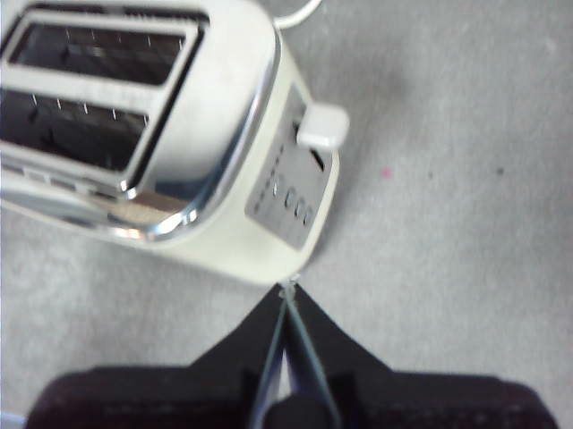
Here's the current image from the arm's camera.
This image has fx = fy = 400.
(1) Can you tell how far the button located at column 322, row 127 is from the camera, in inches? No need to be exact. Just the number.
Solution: 9
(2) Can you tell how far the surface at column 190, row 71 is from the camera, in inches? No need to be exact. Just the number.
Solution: 9
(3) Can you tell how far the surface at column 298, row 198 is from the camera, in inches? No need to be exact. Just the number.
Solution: 11
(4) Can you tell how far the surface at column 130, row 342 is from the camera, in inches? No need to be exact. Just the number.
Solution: 15
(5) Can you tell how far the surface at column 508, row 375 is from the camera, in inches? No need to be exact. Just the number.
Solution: 11
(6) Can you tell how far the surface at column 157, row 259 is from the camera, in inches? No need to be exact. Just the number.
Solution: 16
